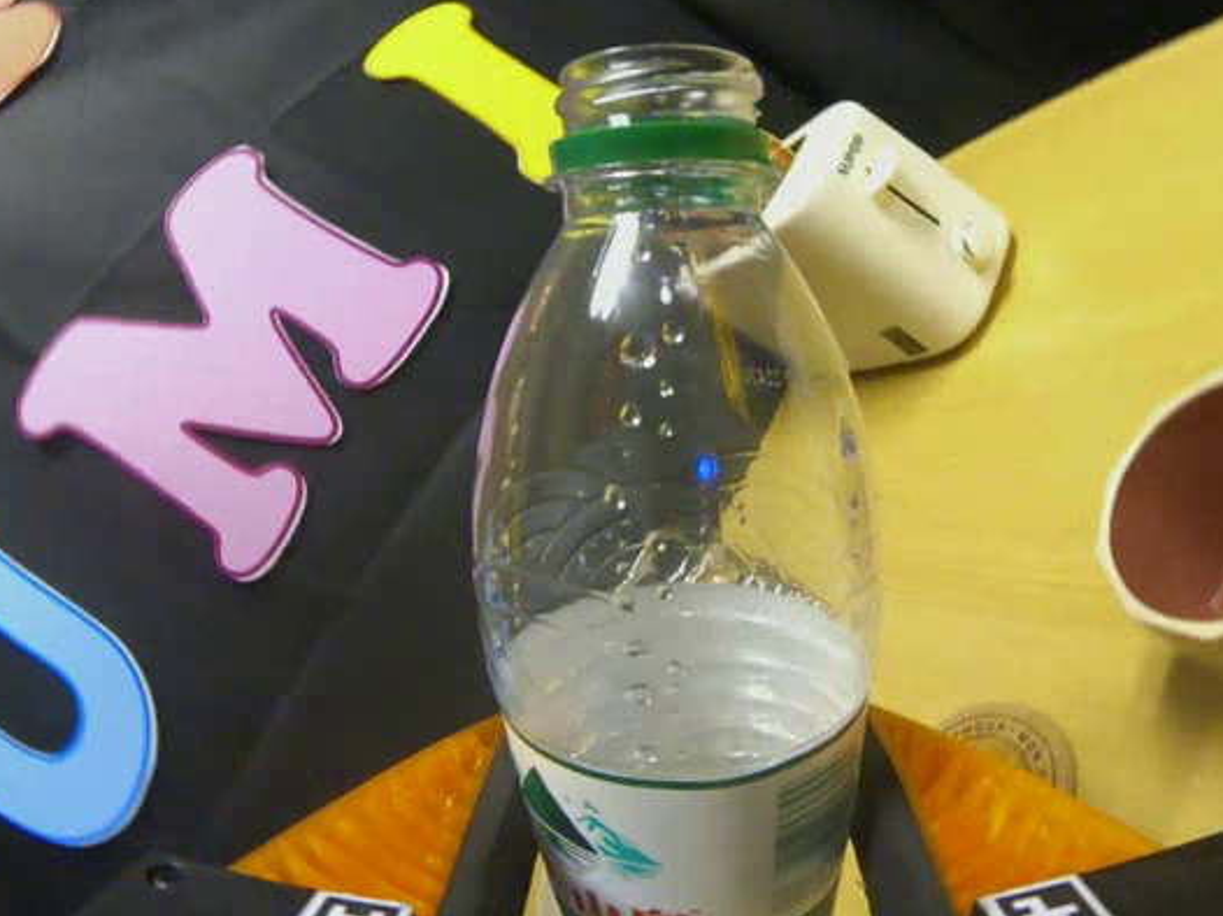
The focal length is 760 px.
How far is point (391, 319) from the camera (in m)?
0.645
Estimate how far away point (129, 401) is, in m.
0.519
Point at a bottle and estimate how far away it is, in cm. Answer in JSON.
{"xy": [673, 521], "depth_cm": 9.0}
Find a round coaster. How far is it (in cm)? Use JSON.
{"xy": [1005, 731], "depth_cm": 26.8}
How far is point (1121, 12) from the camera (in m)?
0.721
